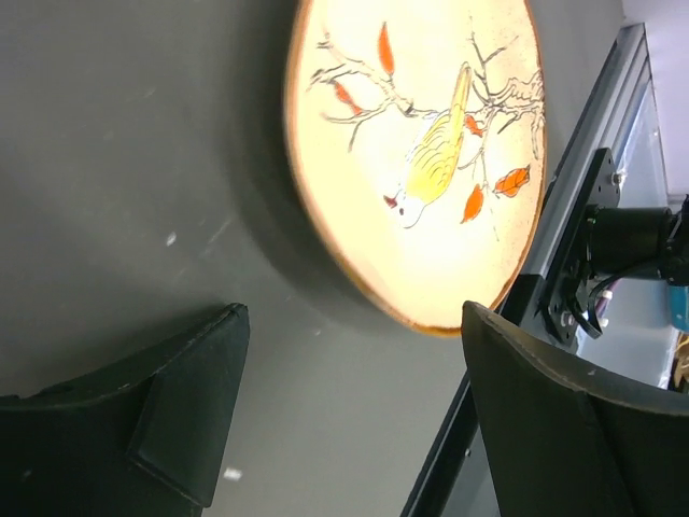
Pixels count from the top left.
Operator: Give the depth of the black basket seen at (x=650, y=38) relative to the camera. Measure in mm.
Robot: No black basket in view, so I can't say.
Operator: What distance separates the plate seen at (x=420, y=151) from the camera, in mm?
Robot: Roughly 200 mm from the viewpoint.
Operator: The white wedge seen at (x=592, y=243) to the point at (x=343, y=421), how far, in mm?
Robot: I can't answer that: there isn't a white wedge in the photo.
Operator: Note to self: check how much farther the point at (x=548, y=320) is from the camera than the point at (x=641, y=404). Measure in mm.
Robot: It's 281 mm farther away.
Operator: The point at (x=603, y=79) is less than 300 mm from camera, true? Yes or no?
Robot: no
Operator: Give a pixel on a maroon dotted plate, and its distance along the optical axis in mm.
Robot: No maroon dotted plate in view, so I can't say.
